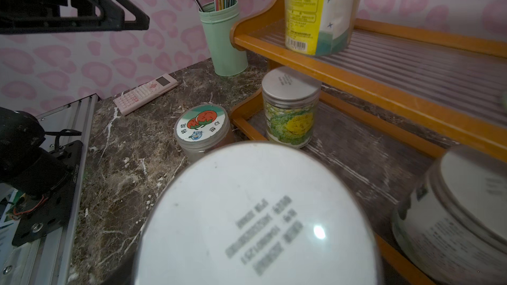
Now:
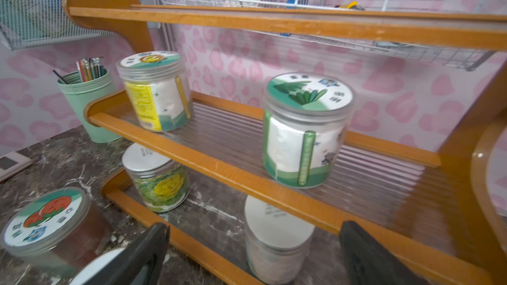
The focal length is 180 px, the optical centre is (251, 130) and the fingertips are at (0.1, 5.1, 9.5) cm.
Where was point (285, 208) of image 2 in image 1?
out of view
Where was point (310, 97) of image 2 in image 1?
out of view
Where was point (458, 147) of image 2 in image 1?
out of view
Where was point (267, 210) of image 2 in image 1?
[490, 188]
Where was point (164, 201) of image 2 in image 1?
[291, 139]
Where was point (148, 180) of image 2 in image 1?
[285, 112]
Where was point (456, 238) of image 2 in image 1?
out of view
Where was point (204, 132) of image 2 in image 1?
[373, 61]
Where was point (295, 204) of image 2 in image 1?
out of view
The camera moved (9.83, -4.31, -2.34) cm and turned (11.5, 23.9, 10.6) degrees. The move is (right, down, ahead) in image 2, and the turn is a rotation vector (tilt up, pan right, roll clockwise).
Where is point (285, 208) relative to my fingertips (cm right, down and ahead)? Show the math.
In image 1: out of view, so can't triangulate
Estimated depth ≈ 17.2 cm
Right of the camera ≈ 3.3 cm
Down from the camera ≈ 7.0 cm
From the fingertips = (right, down, depth) - fingertips = (3.3, 7.0, 17.2) - (0.1, 5.1, 9.5) = (3.2, 1.9, 7.7) cm
Between the fingers? no
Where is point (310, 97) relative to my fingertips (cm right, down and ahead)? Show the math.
In image 1: out of view, so can't triangulate
Estimated depth ≈ 15.8 cm
Right of the camera ≈ 5.2 cm
Down from the camera ≈ -2.7 cm
From the fingertips = (right, down, depth) - fingertips = (5.2, -2.7, 15.8) - (0.1, 5.1, 9.5) = (5.1, -7.8, 6.3) cm
Between the fingers? no
